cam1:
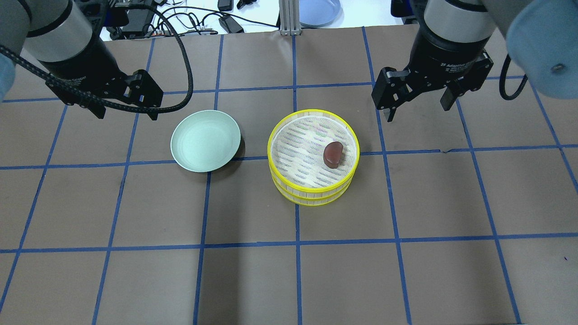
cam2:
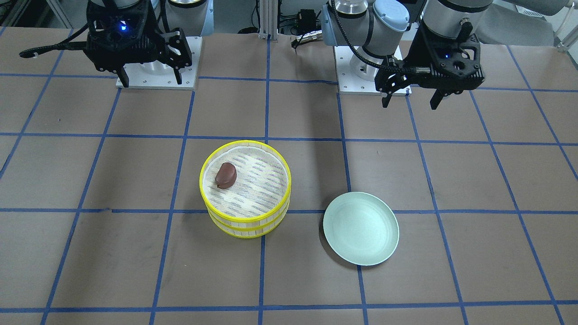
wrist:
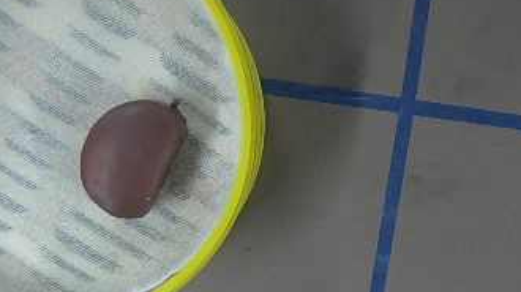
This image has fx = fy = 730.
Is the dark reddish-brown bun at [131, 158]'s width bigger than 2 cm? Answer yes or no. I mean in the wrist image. yes
